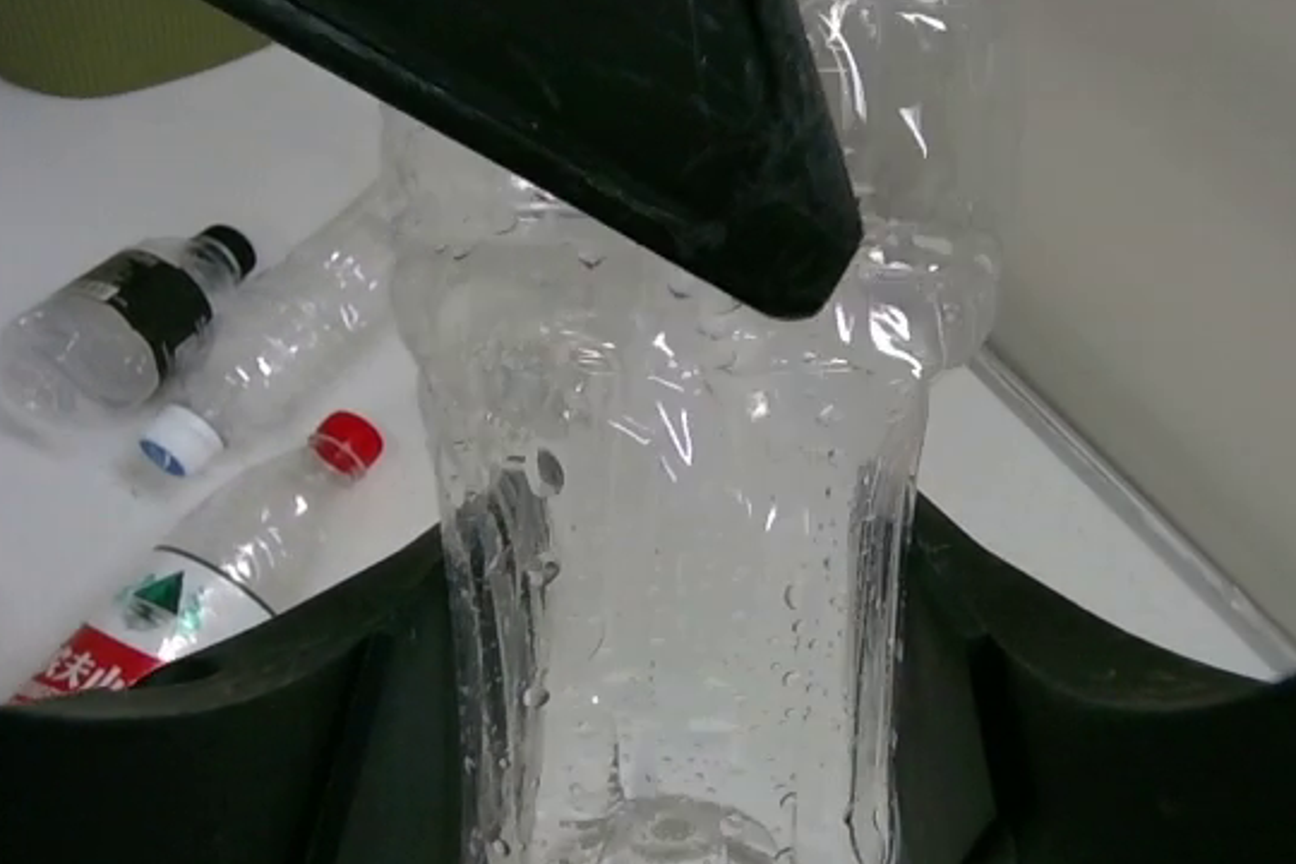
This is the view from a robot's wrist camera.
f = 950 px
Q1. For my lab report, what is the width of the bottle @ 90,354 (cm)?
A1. 6.1 centimetres.

